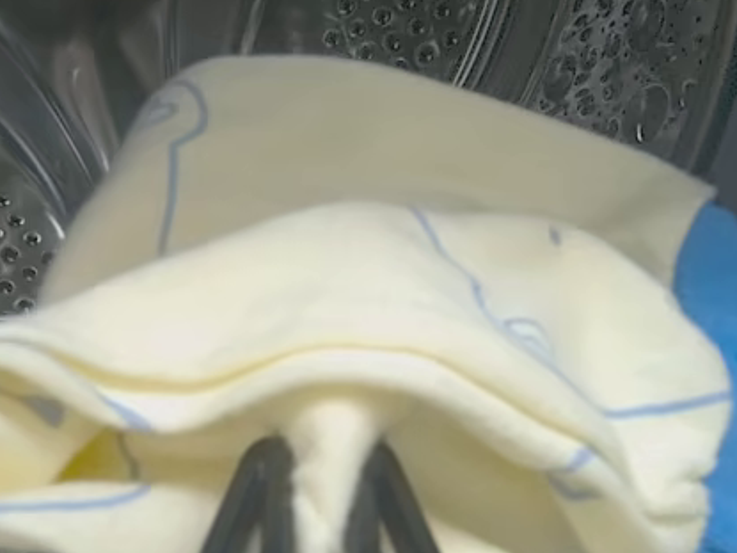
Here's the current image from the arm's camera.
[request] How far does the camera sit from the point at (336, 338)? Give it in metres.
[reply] Approximately 0.101 metres.
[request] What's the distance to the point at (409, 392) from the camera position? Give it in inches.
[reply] Approximately 4.0 inches.
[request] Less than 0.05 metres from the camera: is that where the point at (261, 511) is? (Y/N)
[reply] N.
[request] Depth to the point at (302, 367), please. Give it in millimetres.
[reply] Approximately 99 millimetres.
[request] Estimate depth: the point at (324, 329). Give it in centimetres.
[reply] Approximately 10.2 centimetres.
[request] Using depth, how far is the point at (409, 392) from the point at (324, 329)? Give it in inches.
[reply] Approximately 0.5 inches.
